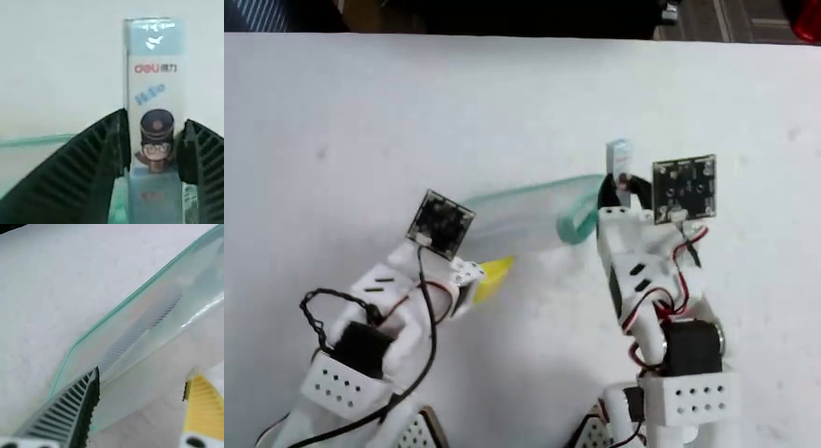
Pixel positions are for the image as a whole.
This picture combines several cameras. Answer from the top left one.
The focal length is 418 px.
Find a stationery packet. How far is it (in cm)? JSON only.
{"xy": [154, 77], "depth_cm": 13.2}
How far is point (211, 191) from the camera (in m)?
0.099
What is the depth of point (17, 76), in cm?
36.0
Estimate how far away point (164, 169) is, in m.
0.136
